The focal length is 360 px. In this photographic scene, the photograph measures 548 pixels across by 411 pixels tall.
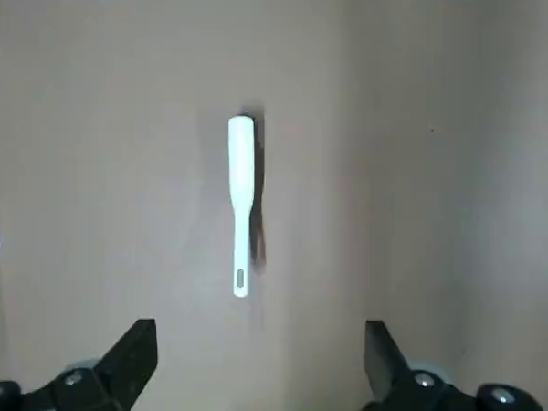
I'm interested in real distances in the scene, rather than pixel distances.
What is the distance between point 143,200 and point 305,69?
35.0 cm

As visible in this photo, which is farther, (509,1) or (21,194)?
(21,194)

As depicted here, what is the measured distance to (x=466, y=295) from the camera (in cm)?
60.5

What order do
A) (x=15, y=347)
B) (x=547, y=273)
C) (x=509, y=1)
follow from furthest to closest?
(x=15, y=347), (x=547, y=273), (x=509, y=1)

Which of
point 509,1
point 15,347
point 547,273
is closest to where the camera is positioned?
point 509,1

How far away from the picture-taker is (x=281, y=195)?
60.2 centimetres

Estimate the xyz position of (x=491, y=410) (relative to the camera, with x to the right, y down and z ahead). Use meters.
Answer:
(0.054, 0.051, 0.085)

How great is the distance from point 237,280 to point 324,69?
1.194 feet

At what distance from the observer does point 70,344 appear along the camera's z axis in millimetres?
654

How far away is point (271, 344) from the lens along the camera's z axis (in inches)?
24.96

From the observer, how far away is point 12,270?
0.64 meters

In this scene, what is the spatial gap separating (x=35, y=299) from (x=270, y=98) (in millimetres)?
556

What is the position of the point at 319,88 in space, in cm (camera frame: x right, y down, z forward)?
(7.4, -19.1, 57.8)

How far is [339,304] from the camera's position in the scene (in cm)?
61.9

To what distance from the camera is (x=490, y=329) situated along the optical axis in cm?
61.1

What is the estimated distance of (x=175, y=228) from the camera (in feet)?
2.03

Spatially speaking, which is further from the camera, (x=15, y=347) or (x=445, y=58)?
(x=15, y=347)

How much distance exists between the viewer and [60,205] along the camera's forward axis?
2.048ft

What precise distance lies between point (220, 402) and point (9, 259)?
462 mm

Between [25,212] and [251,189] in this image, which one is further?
[25,212]

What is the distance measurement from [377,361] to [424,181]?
52.5cm

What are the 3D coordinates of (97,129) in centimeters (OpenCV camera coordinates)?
(-29.9, -12.9, 60.5)

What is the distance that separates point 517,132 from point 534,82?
8.2cm
